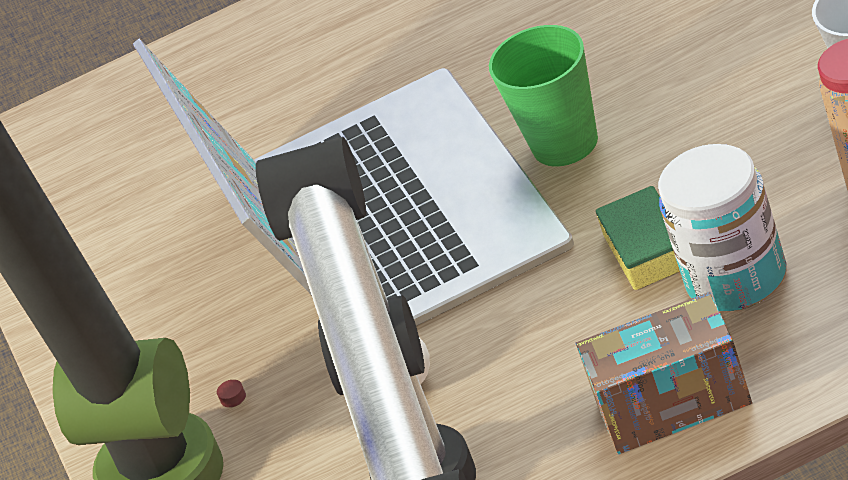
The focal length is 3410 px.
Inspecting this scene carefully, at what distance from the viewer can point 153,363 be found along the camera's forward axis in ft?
9.278

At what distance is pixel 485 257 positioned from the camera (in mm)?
3024

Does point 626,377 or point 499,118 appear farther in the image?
point 499,118

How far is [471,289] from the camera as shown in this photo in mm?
3000

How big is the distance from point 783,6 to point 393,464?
3.033ft

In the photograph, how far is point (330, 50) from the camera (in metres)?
3.336

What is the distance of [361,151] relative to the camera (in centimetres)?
318.4

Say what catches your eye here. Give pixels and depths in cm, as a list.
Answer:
- sponge [639, 237]: 295.5 cm
- cap [231, 393]: 298.7 cm

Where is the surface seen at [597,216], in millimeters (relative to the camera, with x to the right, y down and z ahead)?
(152, -21, 2999)

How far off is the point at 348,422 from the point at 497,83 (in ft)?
1.133

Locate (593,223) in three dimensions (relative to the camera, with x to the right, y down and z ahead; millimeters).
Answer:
(151, -15, 3036)

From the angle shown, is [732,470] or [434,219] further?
[434,219]

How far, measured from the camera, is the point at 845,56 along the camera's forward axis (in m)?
2.880

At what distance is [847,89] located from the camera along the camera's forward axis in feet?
9.388

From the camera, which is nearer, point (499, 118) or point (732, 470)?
point (732, 470)

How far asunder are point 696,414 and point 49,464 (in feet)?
4.546

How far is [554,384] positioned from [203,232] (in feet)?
1.461

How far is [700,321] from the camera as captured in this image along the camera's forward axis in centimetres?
279.2
